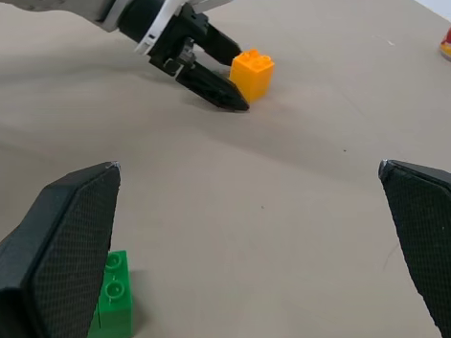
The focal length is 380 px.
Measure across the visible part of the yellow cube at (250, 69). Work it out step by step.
Physical size ~ 4.4 cm
Opposite edges: (239, 55), (266, 89)
Size in pixels = sqrt((266 - 239)**2 + (89 - 55)**2) = 43 px
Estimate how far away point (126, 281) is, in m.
0.18
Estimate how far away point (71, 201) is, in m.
0.07
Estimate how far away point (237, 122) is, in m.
0.34
